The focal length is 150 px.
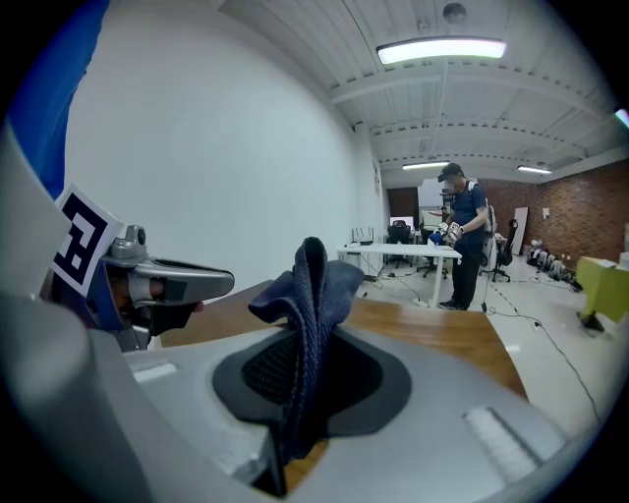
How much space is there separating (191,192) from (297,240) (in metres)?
0.714

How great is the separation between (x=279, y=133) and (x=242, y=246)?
33.14 inches

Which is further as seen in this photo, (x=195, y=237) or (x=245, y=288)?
(x=245, y=288)

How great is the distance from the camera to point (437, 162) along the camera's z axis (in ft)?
9.851

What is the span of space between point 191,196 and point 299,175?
783 mm

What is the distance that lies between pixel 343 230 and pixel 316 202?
22.61 inches

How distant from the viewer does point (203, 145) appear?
0.510 meters

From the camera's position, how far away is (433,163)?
3.069 m

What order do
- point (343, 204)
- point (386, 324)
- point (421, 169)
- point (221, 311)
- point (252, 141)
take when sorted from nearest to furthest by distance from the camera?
1. point (386, 324)
2. point (221, 311)
3. point (252, 141)
4. point (343, 204)
5. point (421, 169)

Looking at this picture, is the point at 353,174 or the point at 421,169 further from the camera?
the point at 421,169

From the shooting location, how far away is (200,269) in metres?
0.133

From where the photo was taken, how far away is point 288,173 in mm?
977

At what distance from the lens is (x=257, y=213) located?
78.7 centimetres

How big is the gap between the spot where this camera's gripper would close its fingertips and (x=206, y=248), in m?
0.668

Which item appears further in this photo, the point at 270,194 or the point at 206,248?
the point at 270,194

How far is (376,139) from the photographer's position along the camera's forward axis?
2.750 metres

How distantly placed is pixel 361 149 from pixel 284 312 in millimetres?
2916

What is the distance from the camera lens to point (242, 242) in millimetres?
719

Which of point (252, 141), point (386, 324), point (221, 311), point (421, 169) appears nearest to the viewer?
point (386, 324)

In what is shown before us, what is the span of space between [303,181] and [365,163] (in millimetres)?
1731

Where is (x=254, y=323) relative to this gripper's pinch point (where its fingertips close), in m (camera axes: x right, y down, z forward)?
(-0.190, 0.180, 0.321)

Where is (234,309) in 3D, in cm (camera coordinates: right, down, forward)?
(-31.2, 22.7, 50.7)

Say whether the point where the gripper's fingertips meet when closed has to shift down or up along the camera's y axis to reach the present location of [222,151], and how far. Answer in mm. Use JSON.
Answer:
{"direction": "up", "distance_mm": 549}

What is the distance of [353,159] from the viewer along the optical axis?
2.057 m

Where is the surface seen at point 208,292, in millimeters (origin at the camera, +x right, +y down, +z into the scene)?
(-106, 41, 127)

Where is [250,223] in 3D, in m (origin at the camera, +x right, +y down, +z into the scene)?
(-0.354, -0.148, 0.756)

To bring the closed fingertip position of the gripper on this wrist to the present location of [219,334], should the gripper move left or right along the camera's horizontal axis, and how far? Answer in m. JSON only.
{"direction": "left", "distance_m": 0.278}
